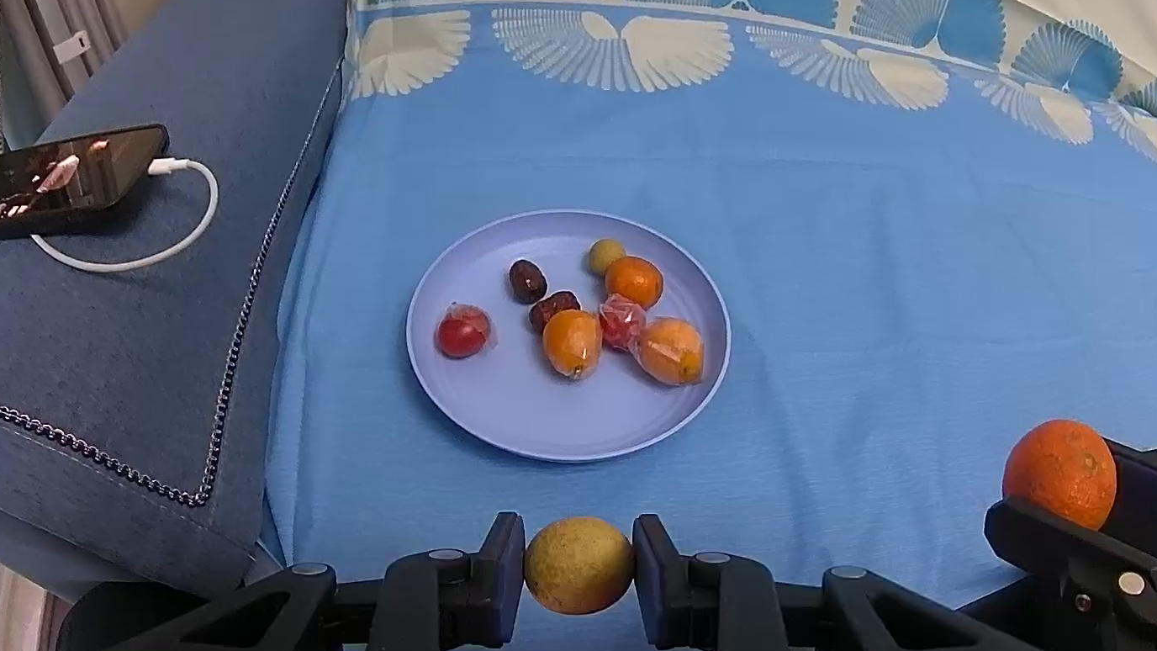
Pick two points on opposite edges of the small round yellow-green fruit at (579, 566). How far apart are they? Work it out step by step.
True size ≈ 2.2 cm
Endpoints: (579, 516), (579, 615)
Size in the image = 615 − 516 = 99 px
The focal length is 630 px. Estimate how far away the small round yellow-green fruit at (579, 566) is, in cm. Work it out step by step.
Depth = focal length × true size ÷ size in the image = 630 × 2.2 ÷ 99 = 14.0 cm
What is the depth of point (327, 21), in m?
0.511
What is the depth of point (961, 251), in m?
0.475
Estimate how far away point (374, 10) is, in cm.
58.2
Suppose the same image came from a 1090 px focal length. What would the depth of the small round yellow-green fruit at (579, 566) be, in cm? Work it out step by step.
Depth = focal length × true size ÷ size in the image = 1090 × 2.2 ÷ 99 = 24.2 cm
